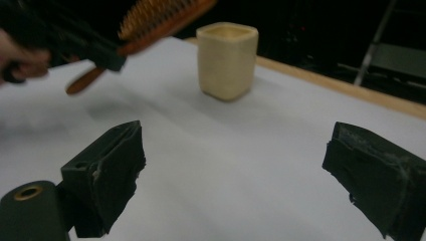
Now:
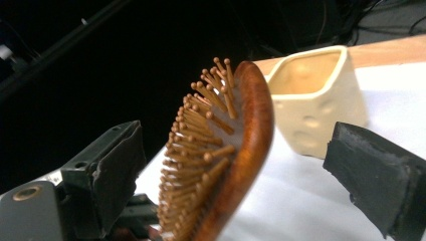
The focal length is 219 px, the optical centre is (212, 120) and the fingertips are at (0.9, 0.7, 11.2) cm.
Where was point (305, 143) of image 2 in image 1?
[210, 81]
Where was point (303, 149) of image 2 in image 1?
[207, 85]
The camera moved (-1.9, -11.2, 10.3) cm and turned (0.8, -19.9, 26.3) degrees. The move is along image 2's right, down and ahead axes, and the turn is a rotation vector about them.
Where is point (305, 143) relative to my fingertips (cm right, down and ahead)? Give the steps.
Same point in image 1: (210, 81)
Lens distortion: small
With the camera's turn undone = (210, 81) rotated by (-0.8, 19.9, -26.3) degrees = (268, 70)
Disparity in y = 70 − 143 = -73 px
Pixels from centre = 70 − 120 = -50 px
Depth = (focal length × move down − pixels from centre × move ahead) / disparity = (219 × (-11.2) − (-50) × 10.3) / (-73) = (-2452.8 − (-515)) / (-73) = -1937.8 / (-73) = 26.5 cm
Right of the camera = (x − centre x) × depth / focal length = (305 − 212) × 26.5 / 219 = 11.3 cm
Down from the camera = (y − centre y) × depth / focal length = (143 − 120) × 26.5 / 219 = 2.8 cm
From the fingertips = (right, down, depth) − fingertips = (11.3, 2.8, 26.5) − (0.9, 0.7, 11.2) = (10.4, 2.1, 15.3) cm
Between the fingers? no
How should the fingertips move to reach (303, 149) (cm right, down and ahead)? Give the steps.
Same point in image 1: (207, 85)
Lens distortion: small
With the camera's turn undone = (207, 85) rotated by (-0.8, 19.9, -26.3) degrees = (267, 75)
Disparity in y = 75 − 149 = -74 px
Pixels from centre = 75 − 120 = -45 px
Depth = (focal length × move down − pixels from centre × move ahead) / disparity = (219 × (-11.2) − (-45) × 10.3) / (-74) = (-2452.8 − (-463.5)) / (-74) = -1989.3 / (-74) = 26.9 cm
Right of the camera = (x − centre x) × depth / focal length = (303 − 212) × 26.9 / 219 = 11.2 cm
Down from the camera = (y − centre y) × depth / focal length = (149 − 120) × 26.9 / 219 = 3.6 cm
From the fingertips = (right, down, depth) − fingertips = (11.2, 3.6, 26.9) − (0.9, 0.7, 11.2) = (10.3, 2.9, 15.7) cm
Between the fingers? no
